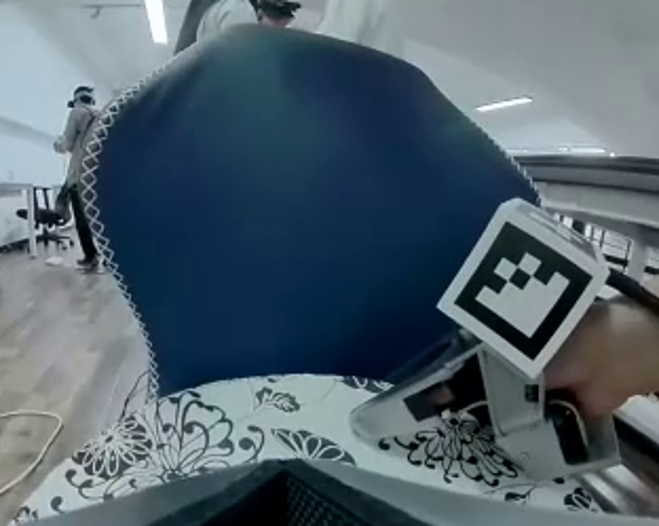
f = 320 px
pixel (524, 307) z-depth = 0.15 m
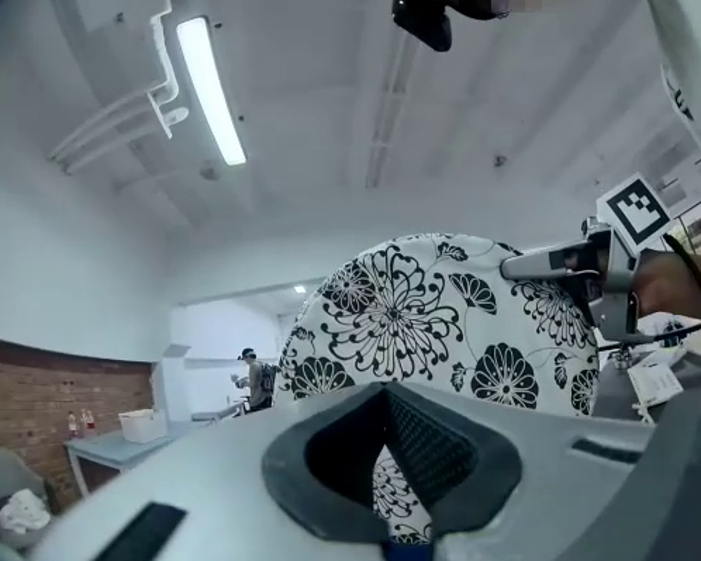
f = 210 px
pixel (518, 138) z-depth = 2.37 m
